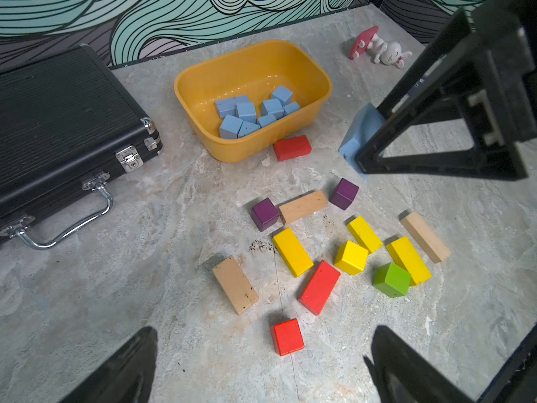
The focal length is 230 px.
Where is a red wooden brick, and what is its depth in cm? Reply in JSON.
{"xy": [316, 294], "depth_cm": 28.6}
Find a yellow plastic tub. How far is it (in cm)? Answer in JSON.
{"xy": [251, 70], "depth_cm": 43.6}
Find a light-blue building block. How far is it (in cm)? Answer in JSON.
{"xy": [231, 125], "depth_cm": 36.8}
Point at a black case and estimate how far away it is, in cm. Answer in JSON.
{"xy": [41, 123], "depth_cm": 29.1}
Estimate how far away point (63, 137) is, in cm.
28.7
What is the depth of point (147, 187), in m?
0.34
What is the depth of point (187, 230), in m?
0.32
